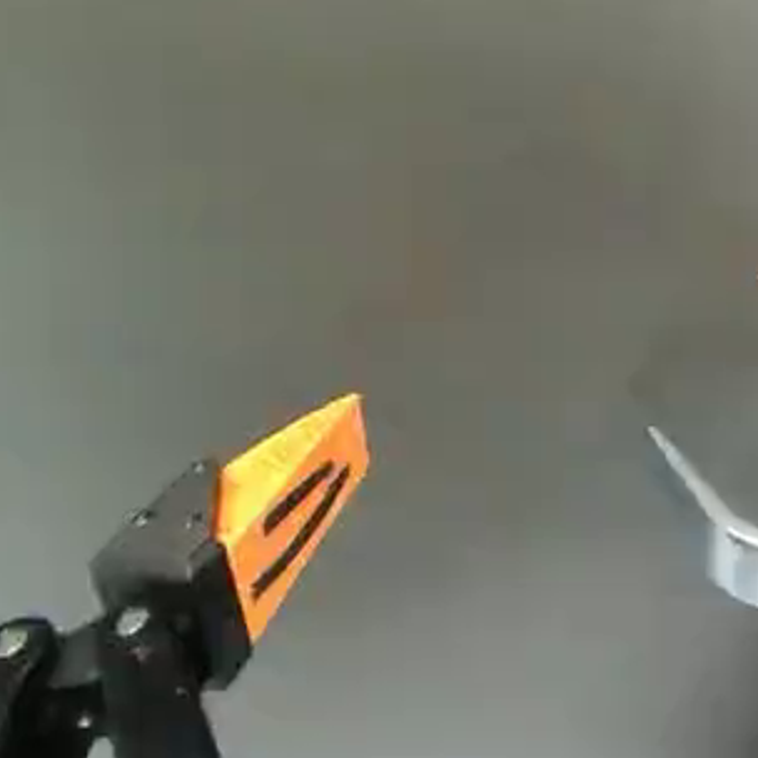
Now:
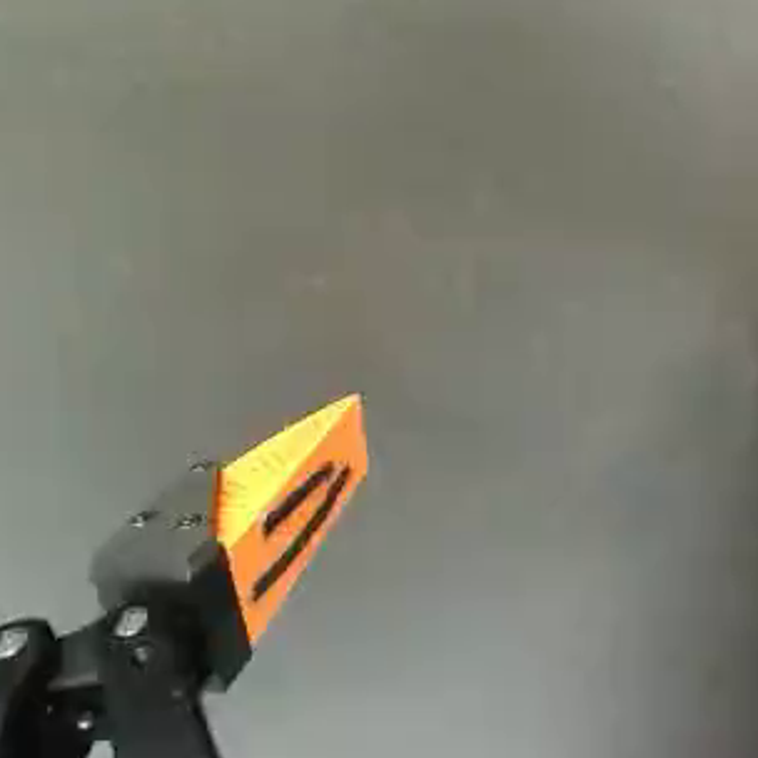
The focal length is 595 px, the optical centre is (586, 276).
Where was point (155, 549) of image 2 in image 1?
on the gripper
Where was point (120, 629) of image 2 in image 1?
on the gripper
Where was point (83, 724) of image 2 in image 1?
on the gripper
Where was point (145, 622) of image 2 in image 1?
on the gripper
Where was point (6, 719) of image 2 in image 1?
on the gripper
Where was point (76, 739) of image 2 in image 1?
on the gripper
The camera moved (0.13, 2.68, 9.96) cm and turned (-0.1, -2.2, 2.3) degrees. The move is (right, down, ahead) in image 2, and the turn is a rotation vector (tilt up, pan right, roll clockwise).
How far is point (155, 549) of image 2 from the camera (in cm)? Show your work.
Same point in image 1: it moves with the camera, so can't triangulate
Estimated depth ≈ 11.0 cm
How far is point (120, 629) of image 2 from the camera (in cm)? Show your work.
Same point in image 1: it moves with the camera, so can't triangulate
Estimated depth ≈ 10.0 cm
